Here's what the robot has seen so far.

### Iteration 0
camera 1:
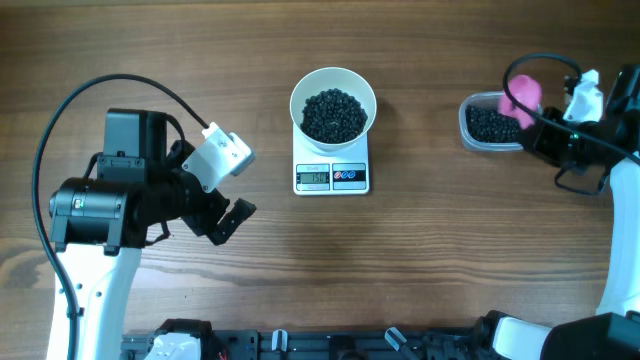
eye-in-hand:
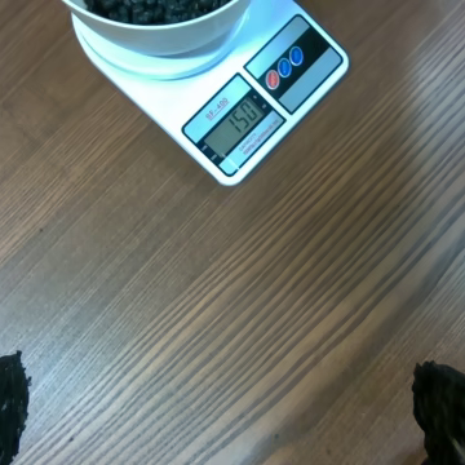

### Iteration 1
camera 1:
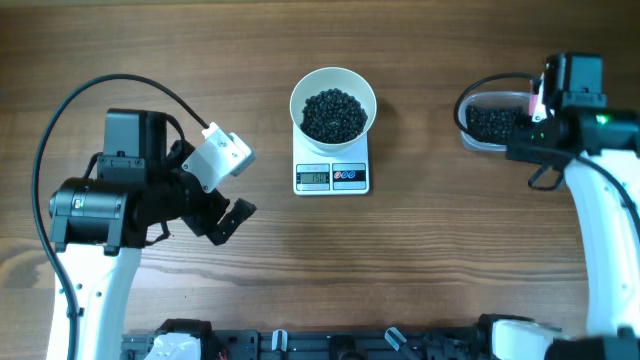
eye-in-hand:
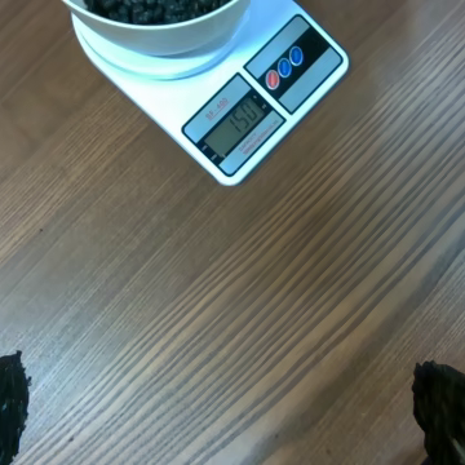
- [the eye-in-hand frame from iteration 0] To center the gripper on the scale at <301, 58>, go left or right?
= right
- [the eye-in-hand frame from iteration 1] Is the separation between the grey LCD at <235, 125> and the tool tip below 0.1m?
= nope
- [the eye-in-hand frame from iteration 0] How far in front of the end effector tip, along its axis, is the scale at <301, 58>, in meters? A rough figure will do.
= 0.30
